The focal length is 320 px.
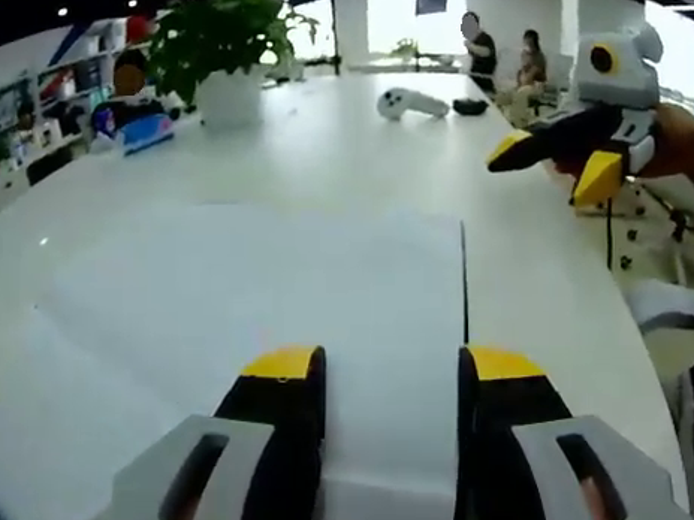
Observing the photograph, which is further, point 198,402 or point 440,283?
point 440,283

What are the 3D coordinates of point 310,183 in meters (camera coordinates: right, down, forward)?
(-0.037, -0.076, 0.308)

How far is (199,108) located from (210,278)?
1.815 ft

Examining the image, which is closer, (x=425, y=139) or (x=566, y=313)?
(x=566, y=313)

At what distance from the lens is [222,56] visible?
1.536 feet

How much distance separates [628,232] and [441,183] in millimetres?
1859

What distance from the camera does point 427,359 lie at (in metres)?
0.129

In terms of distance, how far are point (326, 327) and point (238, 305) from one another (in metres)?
0.053

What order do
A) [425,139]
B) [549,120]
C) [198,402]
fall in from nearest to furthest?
[198,402] → [549,120] → [425,139]

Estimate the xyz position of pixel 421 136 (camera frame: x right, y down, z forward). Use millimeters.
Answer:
(105, -177, 422)

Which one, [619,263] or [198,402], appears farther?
[619,263]

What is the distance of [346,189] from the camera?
291 mm

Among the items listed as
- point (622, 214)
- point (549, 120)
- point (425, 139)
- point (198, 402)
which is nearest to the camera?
point (198, 402)

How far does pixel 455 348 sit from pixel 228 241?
0.173 m

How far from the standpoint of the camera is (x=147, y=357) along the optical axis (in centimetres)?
13.4

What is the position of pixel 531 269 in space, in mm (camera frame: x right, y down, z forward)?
(114, 9, 173)

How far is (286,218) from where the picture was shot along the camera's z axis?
9.75 inches

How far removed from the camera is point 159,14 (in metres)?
3.747

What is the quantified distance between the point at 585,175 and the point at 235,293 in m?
0.220

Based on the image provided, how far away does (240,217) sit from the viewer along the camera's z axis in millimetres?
256

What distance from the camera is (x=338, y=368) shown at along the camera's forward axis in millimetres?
131

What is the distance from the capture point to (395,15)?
3822mm
